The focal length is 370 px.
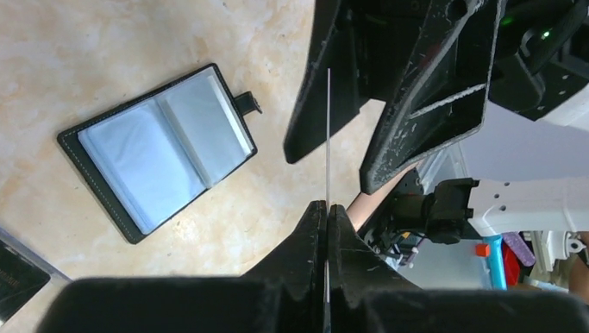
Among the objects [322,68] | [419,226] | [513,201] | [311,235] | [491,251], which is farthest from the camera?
[491,251]

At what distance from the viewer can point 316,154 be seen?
490mm

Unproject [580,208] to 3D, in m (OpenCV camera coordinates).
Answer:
(0.311, 0.046, 0.377)

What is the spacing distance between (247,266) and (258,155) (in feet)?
0.40

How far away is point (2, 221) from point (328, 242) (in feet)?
0.86

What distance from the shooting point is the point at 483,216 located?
18.07 inches

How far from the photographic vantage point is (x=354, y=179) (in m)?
0.55

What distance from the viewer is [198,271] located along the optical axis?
1.202 feet

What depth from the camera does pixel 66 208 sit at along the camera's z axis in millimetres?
291

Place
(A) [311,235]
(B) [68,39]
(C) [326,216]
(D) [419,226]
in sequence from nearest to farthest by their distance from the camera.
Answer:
(A) [311,235], (C) [326,216], (B) [68,39], (D) [419,226]

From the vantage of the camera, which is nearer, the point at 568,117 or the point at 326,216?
the point at 326,216

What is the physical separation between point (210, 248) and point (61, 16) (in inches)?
9.05

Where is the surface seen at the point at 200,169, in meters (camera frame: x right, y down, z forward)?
(-0.087, 0.003, 0.358)

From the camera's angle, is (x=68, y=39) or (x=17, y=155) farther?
(x=68, y=39)

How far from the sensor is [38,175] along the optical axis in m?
0.28

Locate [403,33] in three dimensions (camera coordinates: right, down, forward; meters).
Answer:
(0.054, -0.067, 0.182)

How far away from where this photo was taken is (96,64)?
307mm

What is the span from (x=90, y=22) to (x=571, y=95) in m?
0.37

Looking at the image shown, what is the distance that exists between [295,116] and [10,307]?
24.0 centimetres

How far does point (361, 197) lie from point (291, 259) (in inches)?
18.51

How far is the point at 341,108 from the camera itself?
19.1cm

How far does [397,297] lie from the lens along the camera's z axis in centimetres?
3.2

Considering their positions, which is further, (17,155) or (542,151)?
(542,151)
